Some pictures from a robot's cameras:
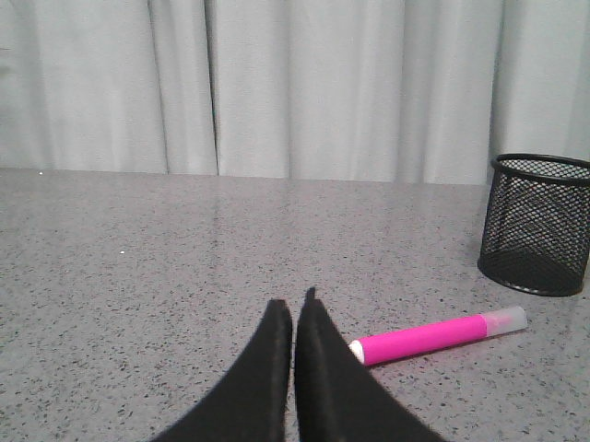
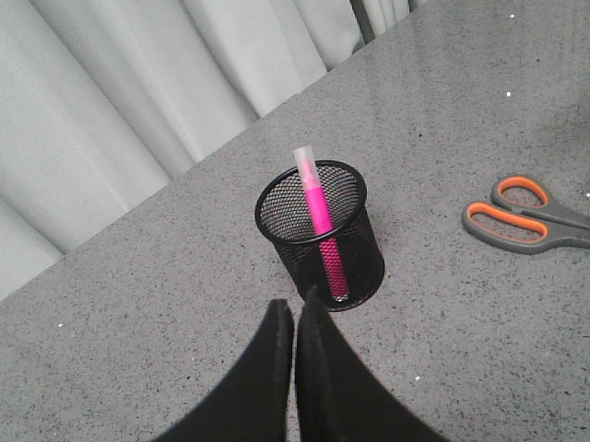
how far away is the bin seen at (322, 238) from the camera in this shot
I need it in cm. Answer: About 31.3 cm.
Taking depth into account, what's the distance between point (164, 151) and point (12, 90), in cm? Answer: About 18.6 cm.
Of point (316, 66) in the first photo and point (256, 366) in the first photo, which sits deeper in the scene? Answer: Point (316, 66) in the first photo.
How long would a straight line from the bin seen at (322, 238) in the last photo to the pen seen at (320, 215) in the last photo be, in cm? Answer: About 4.2 cm.
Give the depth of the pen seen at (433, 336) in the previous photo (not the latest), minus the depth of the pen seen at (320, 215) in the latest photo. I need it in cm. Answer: -6.8 cm.
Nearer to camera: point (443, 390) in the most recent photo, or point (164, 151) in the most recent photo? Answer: Point (443, 390) in the most recent photo.
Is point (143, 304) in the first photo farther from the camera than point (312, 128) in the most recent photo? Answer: No.
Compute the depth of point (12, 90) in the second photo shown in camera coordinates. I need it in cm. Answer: About 44.4 cm.
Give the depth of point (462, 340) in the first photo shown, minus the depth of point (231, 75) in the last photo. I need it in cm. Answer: -31.5 cm.
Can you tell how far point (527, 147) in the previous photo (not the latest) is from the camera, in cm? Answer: About 65.4 cm.
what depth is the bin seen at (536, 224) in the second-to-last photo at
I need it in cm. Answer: About 34.5 cm.
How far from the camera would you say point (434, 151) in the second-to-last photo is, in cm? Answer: About 64.9 cm.
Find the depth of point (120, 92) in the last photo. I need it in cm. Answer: About 53.2 cm.
